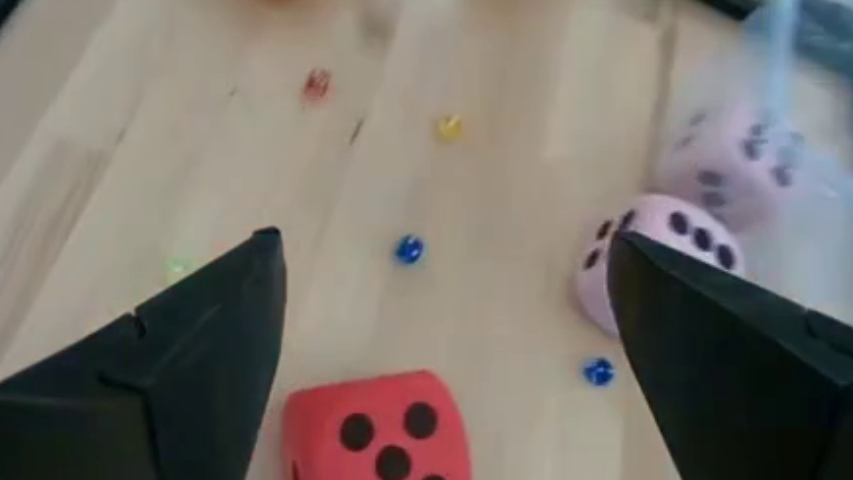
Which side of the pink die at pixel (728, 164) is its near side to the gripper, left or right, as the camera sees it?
left
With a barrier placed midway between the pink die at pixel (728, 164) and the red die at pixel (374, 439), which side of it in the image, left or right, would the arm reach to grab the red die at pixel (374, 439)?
left
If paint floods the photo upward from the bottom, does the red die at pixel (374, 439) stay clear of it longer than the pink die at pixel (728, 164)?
no
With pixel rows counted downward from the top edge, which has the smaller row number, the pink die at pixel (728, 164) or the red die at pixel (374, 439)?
the pink die
